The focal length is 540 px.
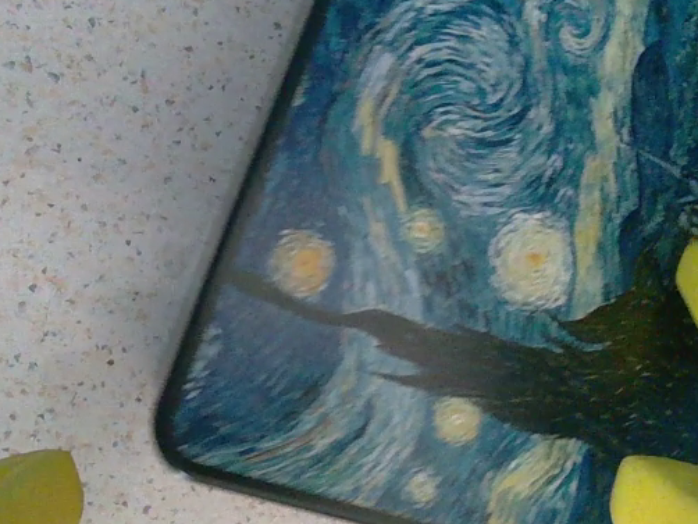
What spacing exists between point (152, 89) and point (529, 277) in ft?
0.52

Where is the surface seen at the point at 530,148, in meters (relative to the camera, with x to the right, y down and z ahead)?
(0.057, -0.036, 0.172)

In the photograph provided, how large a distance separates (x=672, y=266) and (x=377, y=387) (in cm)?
11.4

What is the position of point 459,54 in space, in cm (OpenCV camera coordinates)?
(3.3, -6.2, 16.4)

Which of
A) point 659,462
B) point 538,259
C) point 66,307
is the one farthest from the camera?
point 66,307

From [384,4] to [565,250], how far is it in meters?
0.09

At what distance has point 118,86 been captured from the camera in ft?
0.68

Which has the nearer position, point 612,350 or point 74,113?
point 612,350

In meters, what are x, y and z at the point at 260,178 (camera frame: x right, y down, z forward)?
(-0.023, -0.022, 0.141)

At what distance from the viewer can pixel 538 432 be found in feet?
0.54

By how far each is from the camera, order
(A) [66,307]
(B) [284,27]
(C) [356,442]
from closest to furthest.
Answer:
(C) [356,442]
(A) [66,307]
(B) [284,27]

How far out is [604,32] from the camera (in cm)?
18.5

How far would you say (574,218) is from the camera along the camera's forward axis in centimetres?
17.5

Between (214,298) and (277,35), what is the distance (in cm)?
14.3

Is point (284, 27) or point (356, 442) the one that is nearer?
point (356, 442)

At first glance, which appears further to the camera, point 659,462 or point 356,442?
point 356,442

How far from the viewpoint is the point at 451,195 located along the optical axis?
0.16m

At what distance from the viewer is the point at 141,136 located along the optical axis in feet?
0.69

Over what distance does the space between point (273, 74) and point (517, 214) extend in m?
0.12

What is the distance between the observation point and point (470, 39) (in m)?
0.17

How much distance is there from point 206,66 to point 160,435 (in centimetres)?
15.2

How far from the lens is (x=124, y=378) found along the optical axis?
0.655 ft

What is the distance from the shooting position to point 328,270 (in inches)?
5.75
